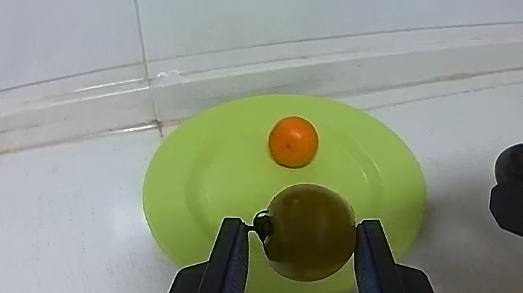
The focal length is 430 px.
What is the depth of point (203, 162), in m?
0.35
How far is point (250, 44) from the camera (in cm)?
40.5
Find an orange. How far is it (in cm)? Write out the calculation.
Location: (291, 141)
Edges: (293, 116), (293, 167)
Size in the image = 167 - 116 = 51 px
Actual size ≈ 4.1 cm
Distance = focal length × actual size / size in the image = 430 × 4.1 / 51 = 34.6 cm
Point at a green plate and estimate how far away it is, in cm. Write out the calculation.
Location: (213, 170)
Edges: (144, 182), (421, 174)
Size in the image = √((421 - 144)² + (182 - 174)²) = 277 px
Actual size ≈ 22.0 cm
Distance = focal length × actual size / size in the image = 430 × 22.0 / 277 = 34.2 cm
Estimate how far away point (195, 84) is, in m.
0.40
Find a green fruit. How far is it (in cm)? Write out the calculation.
Location: (307, 229)
Edges: (289, 187), (327, 276)
Size in the image = √((327 - 289)² + (276 - 187)²) = 97 px
Actual size ≈ 2.7 cm
Distance = focal length × actual size / size in the image = 430 × 2.7 / 97 = 12.0 cm
